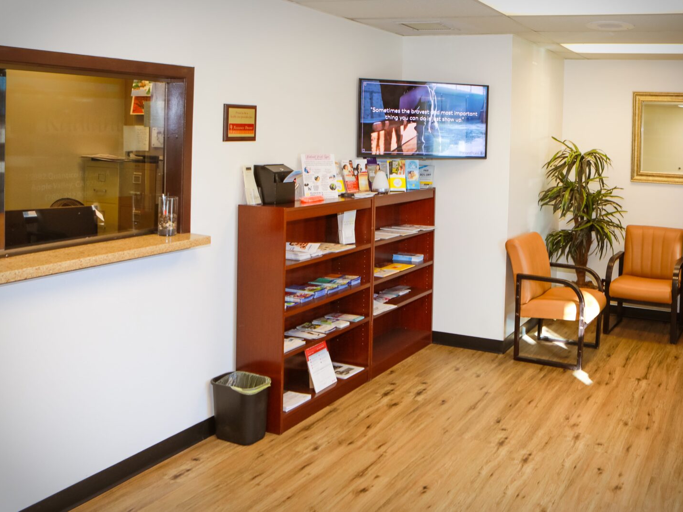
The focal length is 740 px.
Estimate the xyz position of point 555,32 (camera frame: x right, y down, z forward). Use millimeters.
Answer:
(1619, -1695, 5572)

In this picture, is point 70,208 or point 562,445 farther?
point 562,445

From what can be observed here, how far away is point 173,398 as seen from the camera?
4.04 m

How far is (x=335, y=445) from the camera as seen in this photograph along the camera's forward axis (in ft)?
14.0

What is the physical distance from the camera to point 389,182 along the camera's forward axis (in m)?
5.71

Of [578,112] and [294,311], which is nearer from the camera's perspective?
[294,311]

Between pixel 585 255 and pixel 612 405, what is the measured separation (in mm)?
2363

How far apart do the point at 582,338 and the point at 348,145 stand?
2306 millimetres

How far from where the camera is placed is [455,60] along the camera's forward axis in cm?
600

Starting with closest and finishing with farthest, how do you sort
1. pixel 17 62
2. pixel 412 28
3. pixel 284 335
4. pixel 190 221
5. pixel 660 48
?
pixel 17 62
pixel 190 221
pixel 284 335
pixel 412 28
pixel 660 48

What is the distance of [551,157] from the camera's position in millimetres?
7195

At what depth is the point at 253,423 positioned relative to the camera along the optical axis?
13.8 ft

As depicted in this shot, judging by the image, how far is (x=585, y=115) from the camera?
748cm

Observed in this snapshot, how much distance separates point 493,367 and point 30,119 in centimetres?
389

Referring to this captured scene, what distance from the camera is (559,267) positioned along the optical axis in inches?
264

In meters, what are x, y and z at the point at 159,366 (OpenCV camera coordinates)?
(-0.96, 0.58, 3.91)

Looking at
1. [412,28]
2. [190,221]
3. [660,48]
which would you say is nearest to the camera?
[190,221]

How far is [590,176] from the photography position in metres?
7.24

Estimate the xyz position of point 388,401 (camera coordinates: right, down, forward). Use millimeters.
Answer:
(315, 983, 4984)

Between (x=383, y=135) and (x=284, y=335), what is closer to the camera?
(x=284, y=335)

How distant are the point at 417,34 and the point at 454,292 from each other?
2.16 metres

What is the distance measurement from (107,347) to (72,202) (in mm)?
709

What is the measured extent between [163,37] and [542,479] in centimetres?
300
